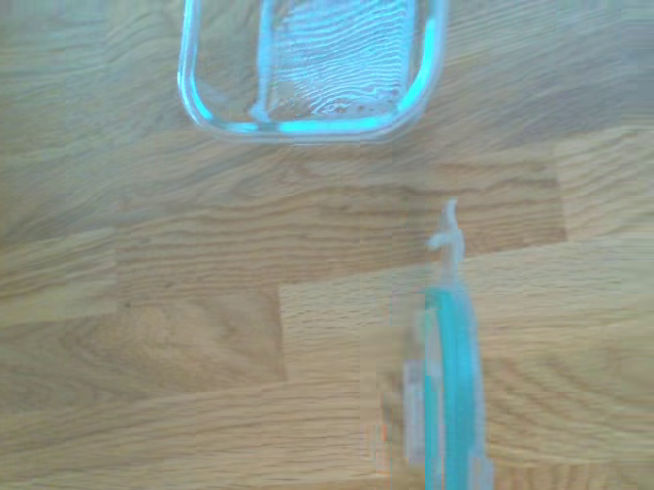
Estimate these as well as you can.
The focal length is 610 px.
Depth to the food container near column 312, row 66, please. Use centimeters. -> 34.4 centimeters
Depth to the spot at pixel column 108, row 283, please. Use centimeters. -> 36.5 centimeters
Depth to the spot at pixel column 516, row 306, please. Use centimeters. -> 29.6 centimeters
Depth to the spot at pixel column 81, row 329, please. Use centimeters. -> 36.6 centimeters
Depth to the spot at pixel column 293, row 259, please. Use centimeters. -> 33.4 centimeters
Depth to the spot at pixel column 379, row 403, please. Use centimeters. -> 31.0 centimeters
